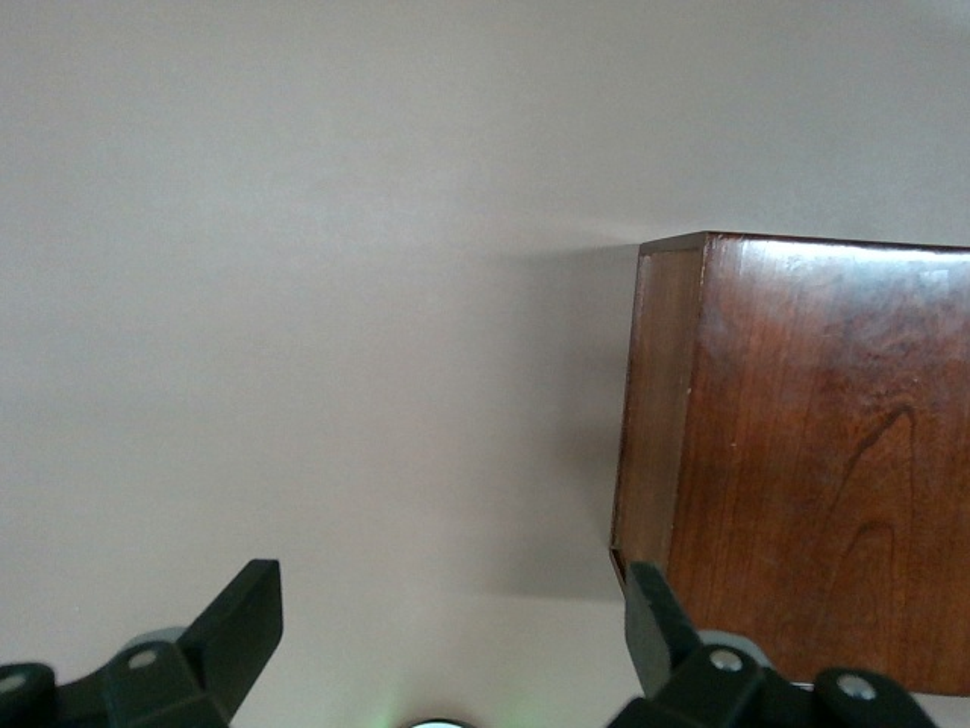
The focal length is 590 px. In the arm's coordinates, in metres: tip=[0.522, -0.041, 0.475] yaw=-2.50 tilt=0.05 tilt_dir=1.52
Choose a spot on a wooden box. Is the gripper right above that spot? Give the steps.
Wooden box: at (793, 484)
Spot straight below the gripper: (495, 370)
Error right in the image ~ 0.225 m
Error up in the image ~ -0.061 m
Image right, in the arm's axes = (cos(yaw), sin(yaw)) = (cos(-2.50), sin(-2.50)) = (-0.801, -0.598)
Image up, in the arm's axes = (-sin(yaw), cos(yaw)) = (0.598, -0.801)
Move = error right * image right + error up * image up = 0.225 * (-0.801, -0.598) + (-0.061) * (0.598, -0.801) = (-0.217, -0.086) m
Target = tip + move = (0.522, -0.041) + (-0.217, -0.086) = (0.305, -0.127) m
Length of the move = sqrt((-0.217)**2 + (-0.086)**2) = 0.233 m
Lined up (within 0.02 m)? 0.233 >= 0.02, so no
